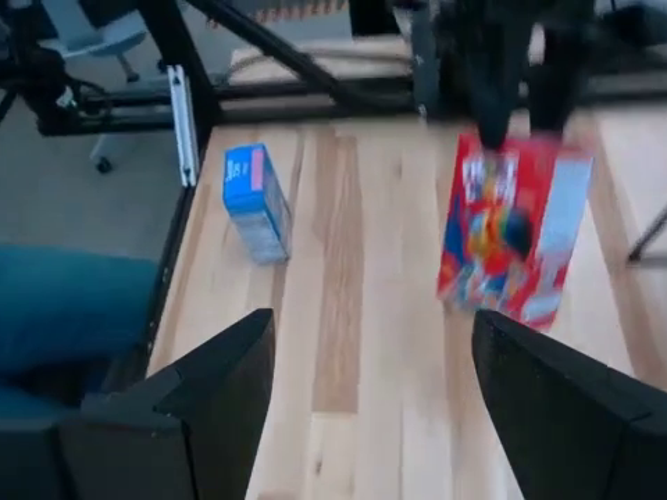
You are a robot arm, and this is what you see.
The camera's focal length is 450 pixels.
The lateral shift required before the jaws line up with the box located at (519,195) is ten centimetres right.
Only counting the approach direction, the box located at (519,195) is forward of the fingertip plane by seventeen centimetres.
